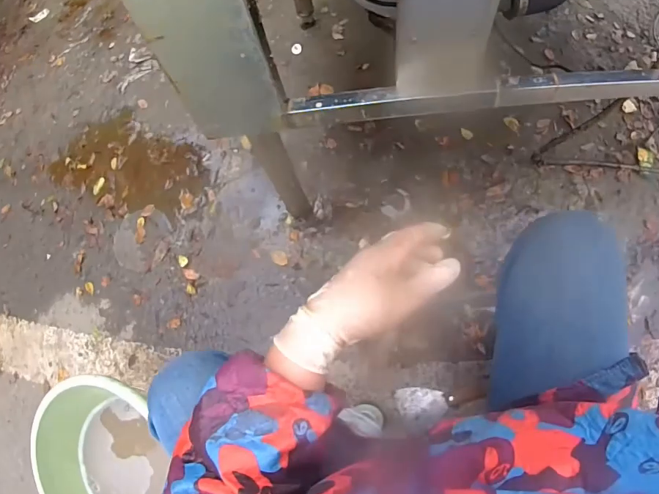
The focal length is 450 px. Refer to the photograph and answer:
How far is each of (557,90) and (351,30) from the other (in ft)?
2.600

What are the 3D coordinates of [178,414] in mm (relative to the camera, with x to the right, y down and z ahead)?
(-145, 157, 381)

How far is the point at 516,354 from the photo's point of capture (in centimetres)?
48.8

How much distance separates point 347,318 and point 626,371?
323mm

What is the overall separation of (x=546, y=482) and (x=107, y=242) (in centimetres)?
109.4

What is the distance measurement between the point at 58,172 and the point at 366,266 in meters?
1.177

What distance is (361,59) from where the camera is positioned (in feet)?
3.708

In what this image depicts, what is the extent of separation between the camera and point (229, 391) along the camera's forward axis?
0.341 metres

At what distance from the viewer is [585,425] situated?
0.838 ft

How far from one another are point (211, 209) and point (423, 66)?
67.8 cm

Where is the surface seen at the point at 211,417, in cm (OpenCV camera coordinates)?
(-10.0, 13.9, 33.8)

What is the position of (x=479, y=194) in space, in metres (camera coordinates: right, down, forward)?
(0.327, -0.113, 0.938)

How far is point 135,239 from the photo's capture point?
1.031 metres

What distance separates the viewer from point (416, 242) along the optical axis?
382 mm

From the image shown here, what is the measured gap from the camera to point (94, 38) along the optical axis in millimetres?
1333

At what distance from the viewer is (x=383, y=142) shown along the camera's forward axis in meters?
1.016

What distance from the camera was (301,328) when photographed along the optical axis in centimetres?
34.7
